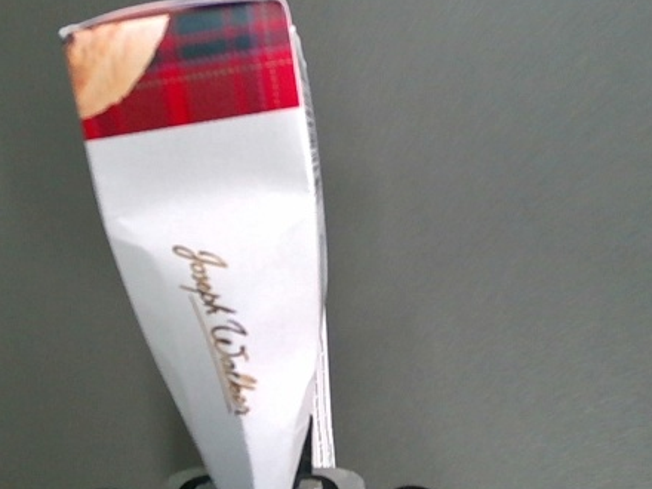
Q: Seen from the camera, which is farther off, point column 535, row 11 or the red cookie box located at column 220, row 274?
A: point column 535, row 11
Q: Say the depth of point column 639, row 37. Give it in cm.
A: approx. 17.4 cm
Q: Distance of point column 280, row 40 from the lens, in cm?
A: approx. 10.0 cm
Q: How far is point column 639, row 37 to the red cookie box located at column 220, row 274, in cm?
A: approx. 15.0 cm
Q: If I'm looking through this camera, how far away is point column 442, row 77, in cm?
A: approx. 18.1 cm
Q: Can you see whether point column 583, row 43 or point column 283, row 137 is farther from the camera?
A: point column 583, row 43
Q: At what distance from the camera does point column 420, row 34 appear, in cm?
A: approx. 18.0 cm
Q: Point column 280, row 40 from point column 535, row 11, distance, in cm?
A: approx. 11.0 cm
